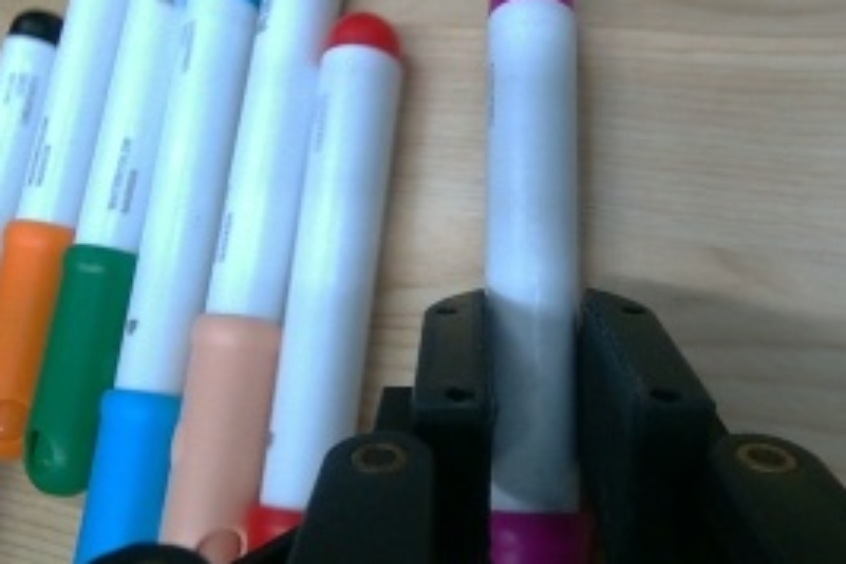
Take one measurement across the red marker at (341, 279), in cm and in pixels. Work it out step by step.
True span ≈ 1.4 cm
Edge pixels: (294, 272), (375, 284)
Apparent span = √((375 - 294)² + (284 - 272)²) = 82 px
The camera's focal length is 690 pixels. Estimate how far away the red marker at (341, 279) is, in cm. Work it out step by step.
Distance from the camera = focal length × true span / apparent span = 690 × 1.4 / 82 = 11.8 cm
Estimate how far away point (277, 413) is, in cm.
11.4
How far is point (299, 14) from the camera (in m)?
0.130
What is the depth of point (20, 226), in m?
0.137
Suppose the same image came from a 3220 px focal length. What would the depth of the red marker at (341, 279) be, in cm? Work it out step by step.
Distance from the camera = focal length × true span / apparent span = 3220 × 1.4 / 82 = 55.0 cm
